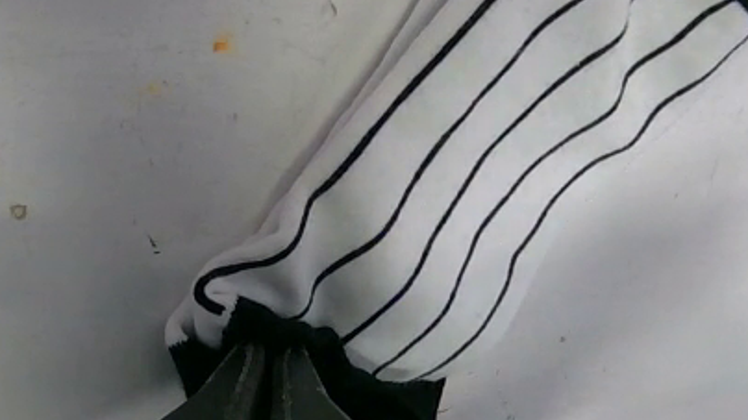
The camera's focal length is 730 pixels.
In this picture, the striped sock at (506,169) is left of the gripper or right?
The lateral correction needed for the striped sock at (506,169) is to the right.
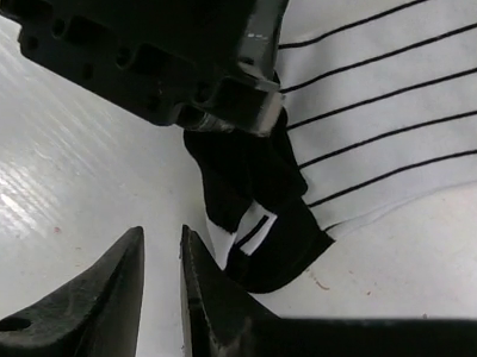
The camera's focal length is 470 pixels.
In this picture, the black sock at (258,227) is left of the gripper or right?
The lateral correction needed for the black sock at (258,227) is to the right.
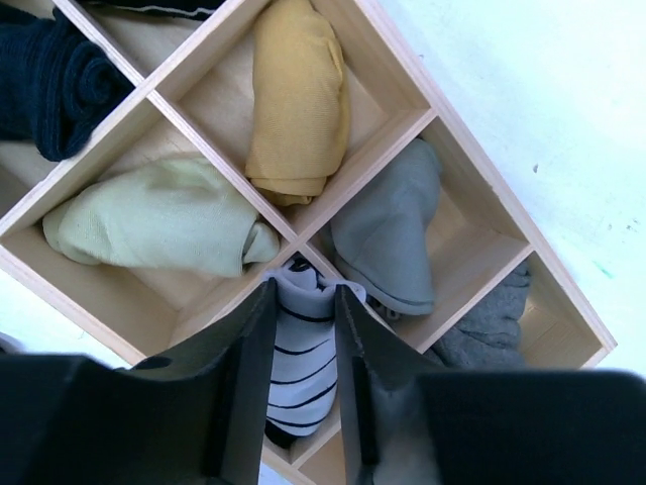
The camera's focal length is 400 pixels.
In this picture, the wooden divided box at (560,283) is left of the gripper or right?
The lateral correction needed for the wooden divided box at (560,283) is to the right.
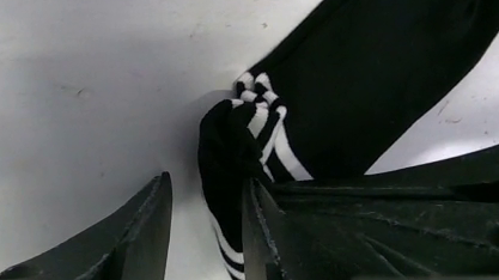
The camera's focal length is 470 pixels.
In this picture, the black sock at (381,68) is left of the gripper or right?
The lateral correction needed for the black sock at (381,68) is to the right.
